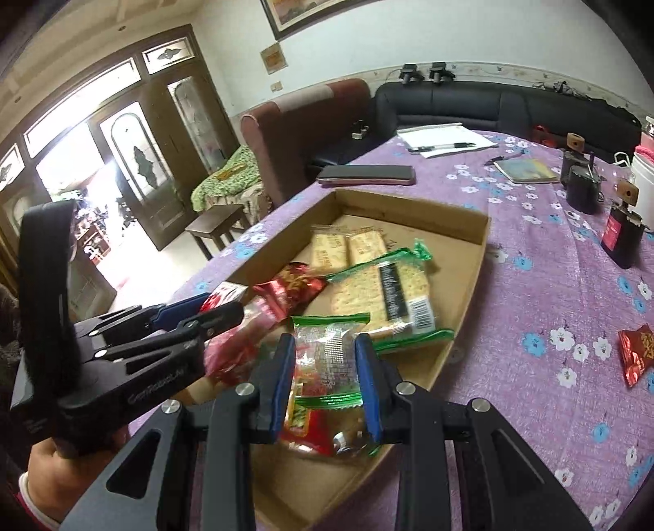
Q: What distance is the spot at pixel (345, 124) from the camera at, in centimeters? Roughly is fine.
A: Somewhere near 142 cm.
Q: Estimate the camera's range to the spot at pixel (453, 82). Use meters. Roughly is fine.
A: 1.00 m, roughly.
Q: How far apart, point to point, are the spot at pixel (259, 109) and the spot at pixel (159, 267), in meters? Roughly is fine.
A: Best guess: 1.97 m.
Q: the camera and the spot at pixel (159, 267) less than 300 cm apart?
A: Yes
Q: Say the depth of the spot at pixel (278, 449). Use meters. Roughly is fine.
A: Approximately 0.14 m.
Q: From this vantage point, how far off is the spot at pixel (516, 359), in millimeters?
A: About 142 mm.
